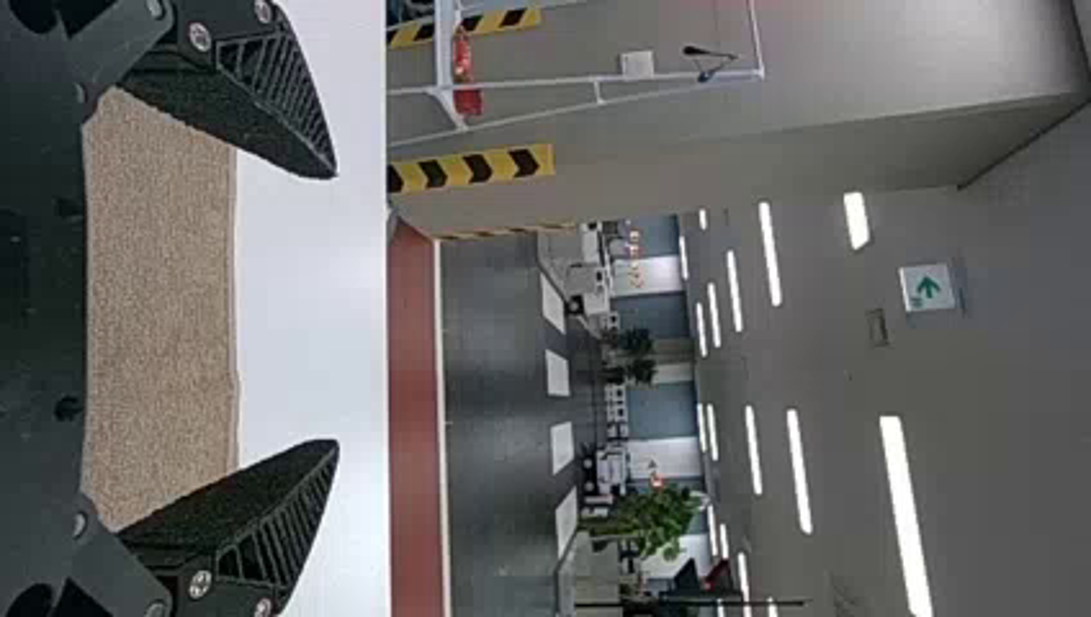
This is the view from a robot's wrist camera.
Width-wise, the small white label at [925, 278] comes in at 0.23 m.
